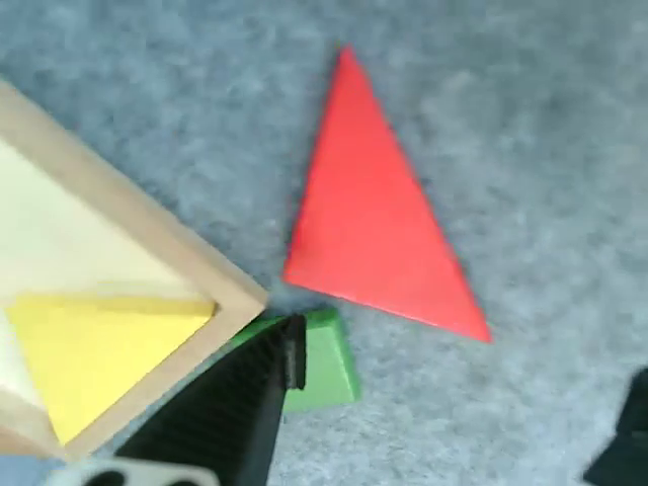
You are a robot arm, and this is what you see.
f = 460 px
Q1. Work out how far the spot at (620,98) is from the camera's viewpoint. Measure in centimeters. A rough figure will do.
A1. 12 cm or so.

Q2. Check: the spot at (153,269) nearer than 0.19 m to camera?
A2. Yes.

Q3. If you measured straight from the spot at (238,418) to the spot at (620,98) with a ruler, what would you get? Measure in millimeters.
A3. Best guess: 121 mm.

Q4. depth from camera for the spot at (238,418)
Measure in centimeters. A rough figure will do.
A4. Roughly 9 cm.

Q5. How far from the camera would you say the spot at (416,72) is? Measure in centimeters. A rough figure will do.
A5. It's about 12 cm away.

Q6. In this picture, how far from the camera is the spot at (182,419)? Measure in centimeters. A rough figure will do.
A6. 9 cm, roughly.

